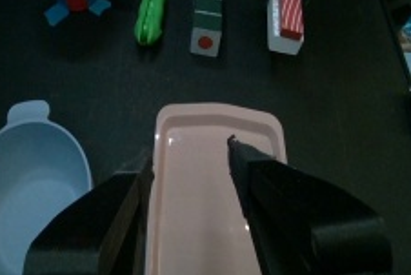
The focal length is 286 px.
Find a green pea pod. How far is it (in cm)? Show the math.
Position in the image: (153, 8)
Endpoints: (138, 7), (163, 10)
Size in pixels = √((163 − 138)² + (10 − 7)²) = 25 px
Actual size ≈ 3.4 cm
Depth = focal length × actual size / size in pixels = 286 × 3.4 / 25 = 38.9 cm
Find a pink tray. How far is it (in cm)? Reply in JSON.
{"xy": [197, 245], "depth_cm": 29.3}
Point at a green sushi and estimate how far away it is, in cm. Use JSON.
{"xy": [208, 11], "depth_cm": 36.3}
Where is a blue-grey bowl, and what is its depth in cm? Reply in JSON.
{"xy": [15, 208], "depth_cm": 28.3}
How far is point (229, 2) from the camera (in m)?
0.433
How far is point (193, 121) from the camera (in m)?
0.343
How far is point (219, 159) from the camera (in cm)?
32.9
